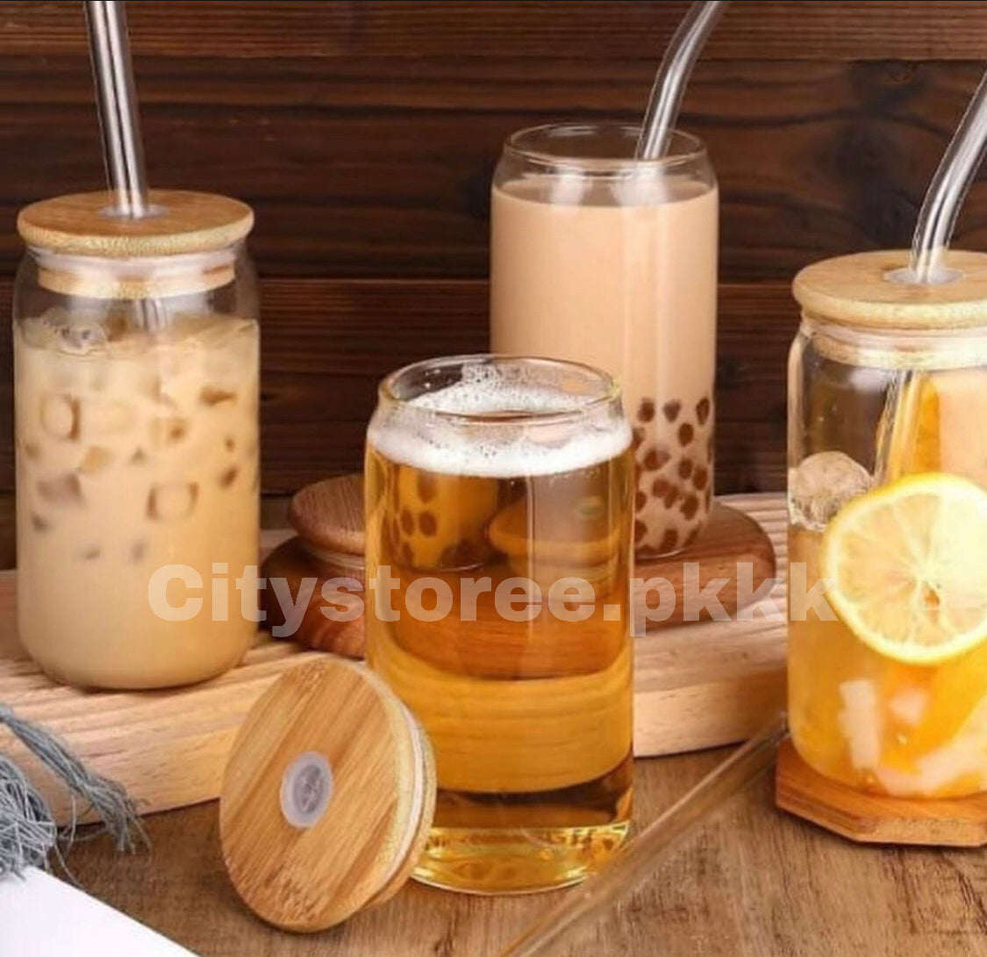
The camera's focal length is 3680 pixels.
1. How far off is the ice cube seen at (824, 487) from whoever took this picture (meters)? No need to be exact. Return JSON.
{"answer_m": 1.06}
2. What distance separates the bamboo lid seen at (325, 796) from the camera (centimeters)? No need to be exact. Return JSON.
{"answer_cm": 100}
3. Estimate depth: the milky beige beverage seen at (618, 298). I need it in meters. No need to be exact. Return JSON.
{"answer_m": 1.14}
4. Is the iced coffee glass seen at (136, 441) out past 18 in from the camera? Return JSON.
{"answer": true}
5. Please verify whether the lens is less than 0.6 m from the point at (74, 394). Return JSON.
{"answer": false}
